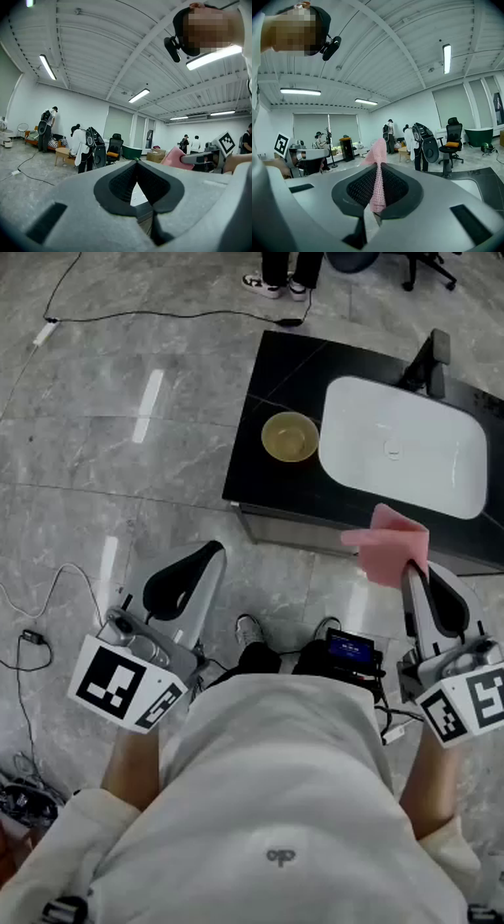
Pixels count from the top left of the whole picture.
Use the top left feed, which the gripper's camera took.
[INFO] the pink cloth seen at column 174, row 159 camera depth: 0.19m.
[INFO] pixel column 134, row 122 compared to pixel column 139, row 80, nearer: Pixel column 139, row 80.
[INFO] depth reading for pixel column 204, row 103: 2.16m.
[INFO] pixel column 114, row 129 / the pink cloth seen at column 174, row 159 distance: 3.81m.
[INFO] camera-to-pixel column 161, row 120 distance: 5.19m.
[INFO] pixel column 116, row 101 depth value: 3.77m.
[INFO] pixel column 134, row 122 to pixel column 116, row 101 dist: 1.66m.
[INFO] range to pixel column 168, row 132: 5.06m.
